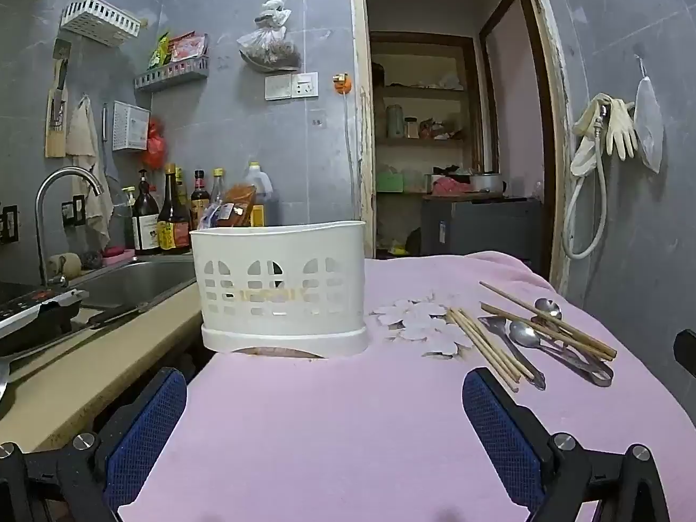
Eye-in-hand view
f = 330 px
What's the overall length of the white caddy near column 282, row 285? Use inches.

Approximately 7 inches.

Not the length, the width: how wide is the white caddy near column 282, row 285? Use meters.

It's about 0.12 meters across.

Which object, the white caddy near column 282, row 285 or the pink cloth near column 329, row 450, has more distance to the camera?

Farther: the white caddy

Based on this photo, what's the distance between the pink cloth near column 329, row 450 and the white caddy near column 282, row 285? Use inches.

Around 6 inches, point to point.

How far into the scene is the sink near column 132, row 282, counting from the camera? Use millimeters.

It's roughly 799 millimeters from the lens.

